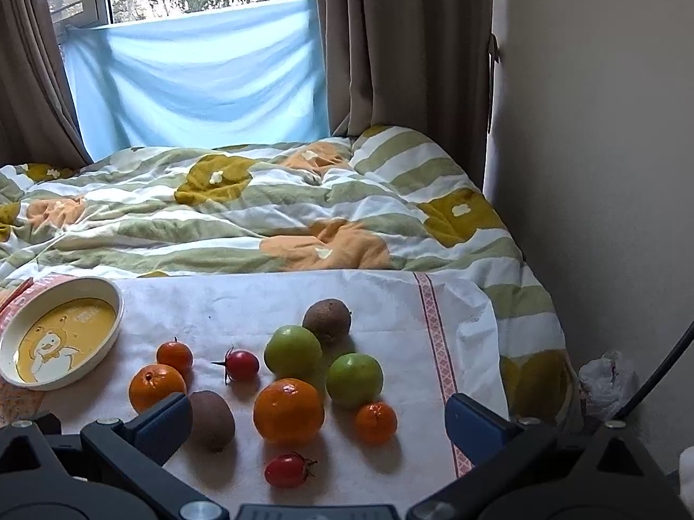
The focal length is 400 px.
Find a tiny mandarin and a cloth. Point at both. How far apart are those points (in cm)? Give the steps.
Tiny mandarin: pixel (377, 423), depth: about 32.8 cm
Cloth: pixel (406, 44), depth: about 108.4 cm
Offset across the image: about 99.0 cm
Depth offset = 108.4 - 32.8 = 75.6 cm
Total distance = sqrt(offset across the image^2 + depth offset^2) = sqrt(99.0^2 + 75.6^2) = 124.6 cm
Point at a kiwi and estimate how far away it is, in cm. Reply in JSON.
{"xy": [214, 426], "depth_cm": 32.8}
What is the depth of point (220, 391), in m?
0.391
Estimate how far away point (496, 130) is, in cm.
125.2
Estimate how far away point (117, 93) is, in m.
1.425
